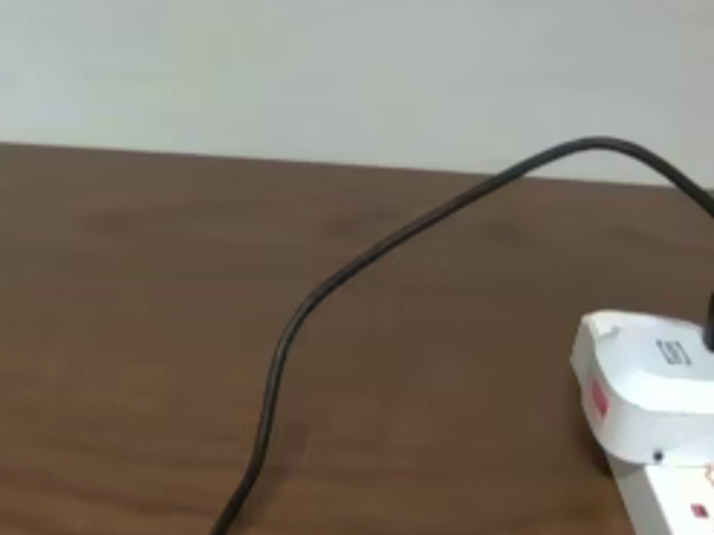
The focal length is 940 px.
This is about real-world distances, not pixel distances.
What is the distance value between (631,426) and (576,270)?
7.25 inches

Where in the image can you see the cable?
(264, 406)

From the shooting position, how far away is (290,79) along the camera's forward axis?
597mm

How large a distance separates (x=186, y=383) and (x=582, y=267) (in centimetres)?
23.2

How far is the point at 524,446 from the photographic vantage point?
381mm

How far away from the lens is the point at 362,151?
0.623m

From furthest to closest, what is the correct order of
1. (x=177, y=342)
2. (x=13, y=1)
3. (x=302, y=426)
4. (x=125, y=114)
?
(x=125, y=114), (x=13, y=1), (x=177, y=342), (x=302, y=426)

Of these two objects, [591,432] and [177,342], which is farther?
[177,342]

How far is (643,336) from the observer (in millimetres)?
352

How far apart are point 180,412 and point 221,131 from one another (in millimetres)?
275

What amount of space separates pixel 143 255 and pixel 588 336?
0.236 m

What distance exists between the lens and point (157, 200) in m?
0.551

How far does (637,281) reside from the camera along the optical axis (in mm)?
509

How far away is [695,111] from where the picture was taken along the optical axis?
0.613 meters

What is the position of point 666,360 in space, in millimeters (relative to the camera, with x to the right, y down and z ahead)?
(107, 33, 341)

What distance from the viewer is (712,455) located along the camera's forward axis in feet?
1.108

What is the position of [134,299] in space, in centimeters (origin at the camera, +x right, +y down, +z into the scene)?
(-11.0, 1.6, 45.2)

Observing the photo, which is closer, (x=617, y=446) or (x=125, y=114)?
(x=617, y=446)
